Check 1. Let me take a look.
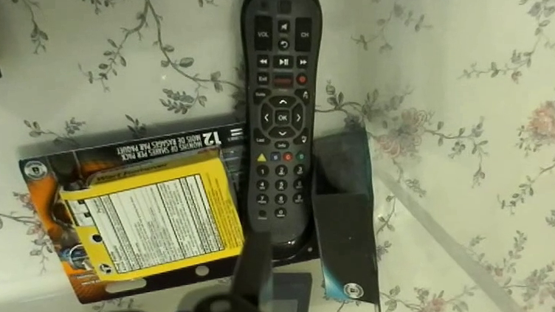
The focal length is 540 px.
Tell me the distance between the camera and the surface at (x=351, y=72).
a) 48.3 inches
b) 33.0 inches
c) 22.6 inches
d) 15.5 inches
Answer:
d
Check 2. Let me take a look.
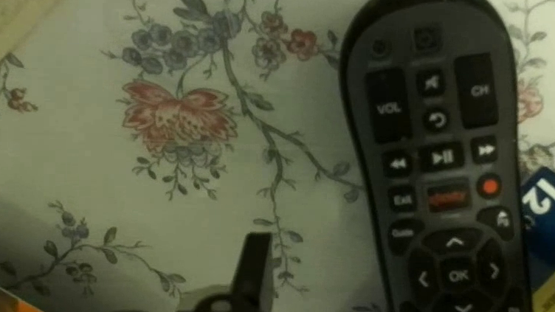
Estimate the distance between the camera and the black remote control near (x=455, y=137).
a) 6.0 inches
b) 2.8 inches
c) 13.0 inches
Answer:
a
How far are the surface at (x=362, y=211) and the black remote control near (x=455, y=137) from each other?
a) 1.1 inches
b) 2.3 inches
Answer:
b
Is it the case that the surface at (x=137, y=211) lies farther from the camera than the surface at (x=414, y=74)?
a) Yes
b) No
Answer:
a
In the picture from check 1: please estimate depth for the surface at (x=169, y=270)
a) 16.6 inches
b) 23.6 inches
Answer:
a
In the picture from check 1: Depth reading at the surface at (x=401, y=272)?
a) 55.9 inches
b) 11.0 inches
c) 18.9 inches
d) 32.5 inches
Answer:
c
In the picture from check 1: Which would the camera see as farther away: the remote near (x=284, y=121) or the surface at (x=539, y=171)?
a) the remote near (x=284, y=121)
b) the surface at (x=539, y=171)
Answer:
b
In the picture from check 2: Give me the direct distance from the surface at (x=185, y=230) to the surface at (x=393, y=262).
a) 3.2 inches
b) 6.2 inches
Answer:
a
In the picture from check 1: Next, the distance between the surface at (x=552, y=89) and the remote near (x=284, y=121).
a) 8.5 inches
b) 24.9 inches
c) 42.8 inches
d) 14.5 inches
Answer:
a
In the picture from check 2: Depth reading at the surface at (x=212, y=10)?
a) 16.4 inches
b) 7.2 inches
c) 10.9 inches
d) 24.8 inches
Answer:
b
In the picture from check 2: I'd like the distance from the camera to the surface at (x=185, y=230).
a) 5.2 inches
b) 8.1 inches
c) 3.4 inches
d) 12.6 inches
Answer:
b
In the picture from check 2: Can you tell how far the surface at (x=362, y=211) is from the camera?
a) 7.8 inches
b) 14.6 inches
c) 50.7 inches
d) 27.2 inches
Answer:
a
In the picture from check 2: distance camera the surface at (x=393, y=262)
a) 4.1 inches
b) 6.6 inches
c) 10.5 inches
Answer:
b
